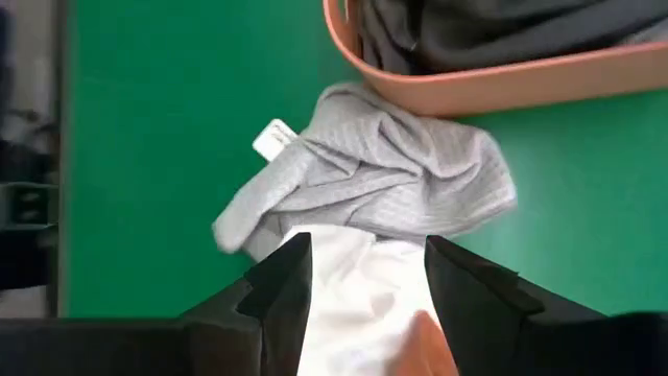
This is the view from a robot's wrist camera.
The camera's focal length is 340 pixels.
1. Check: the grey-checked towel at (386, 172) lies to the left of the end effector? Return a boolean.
false
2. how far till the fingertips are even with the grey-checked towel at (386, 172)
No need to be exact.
5 inches
